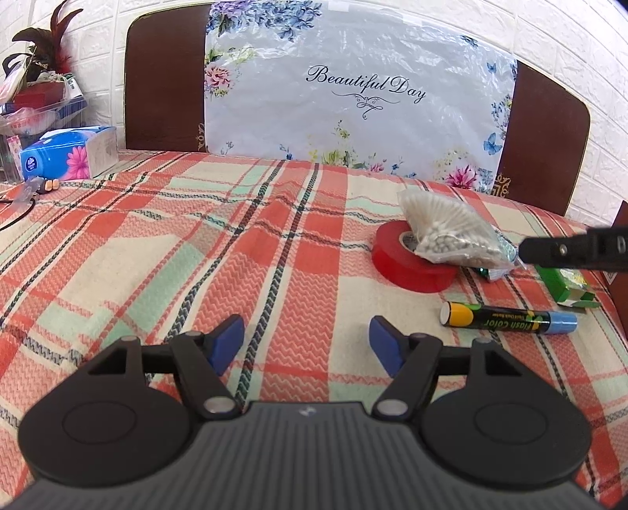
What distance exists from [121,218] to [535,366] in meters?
0.34

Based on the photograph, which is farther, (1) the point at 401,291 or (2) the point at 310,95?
(2) the point at 310,95

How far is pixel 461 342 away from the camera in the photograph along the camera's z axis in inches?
6.14

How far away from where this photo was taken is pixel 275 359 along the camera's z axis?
140 millimetres

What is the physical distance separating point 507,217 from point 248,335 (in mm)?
361

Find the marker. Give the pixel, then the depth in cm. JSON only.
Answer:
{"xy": [510, 319], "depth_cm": 15.6}

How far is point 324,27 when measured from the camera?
0.31 meters

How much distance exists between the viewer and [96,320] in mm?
119

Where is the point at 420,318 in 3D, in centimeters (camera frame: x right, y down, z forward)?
(7.2, 4.1, 17.2)

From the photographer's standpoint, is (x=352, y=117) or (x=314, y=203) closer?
(x=314, y=203)

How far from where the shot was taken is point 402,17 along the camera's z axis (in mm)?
291

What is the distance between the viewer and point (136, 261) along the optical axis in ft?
0.59

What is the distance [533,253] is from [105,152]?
47.0cm

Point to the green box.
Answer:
(565, 285)

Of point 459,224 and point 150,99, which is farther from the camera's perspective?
point 150,99

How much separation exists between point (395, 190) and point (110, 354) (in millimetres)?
330

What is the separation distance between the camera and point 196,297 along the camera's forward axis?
0.17 meters

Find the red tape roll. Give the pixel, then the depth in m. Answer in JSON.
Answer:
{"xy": [408, 267], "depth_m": 0.189}

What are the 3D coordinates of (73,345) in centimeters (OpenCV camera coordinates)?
(-11.1, 4.4, 10.2)

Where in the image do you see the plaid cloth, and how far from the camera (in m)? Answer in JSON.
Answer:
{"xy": [157, 251], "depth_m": 0.191}

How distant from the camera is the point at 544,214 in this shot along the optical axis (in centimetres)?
36.1
